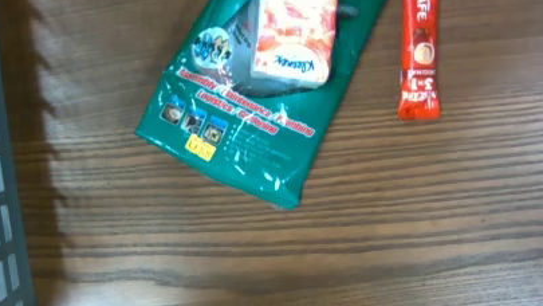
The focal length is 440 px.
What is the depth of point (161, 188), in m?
0.359
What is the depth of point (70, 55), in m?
0.348
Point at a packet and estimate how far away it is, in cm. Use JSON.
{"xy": [259, 73], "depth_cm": 31.1}
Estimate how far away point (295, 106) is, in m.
0.338
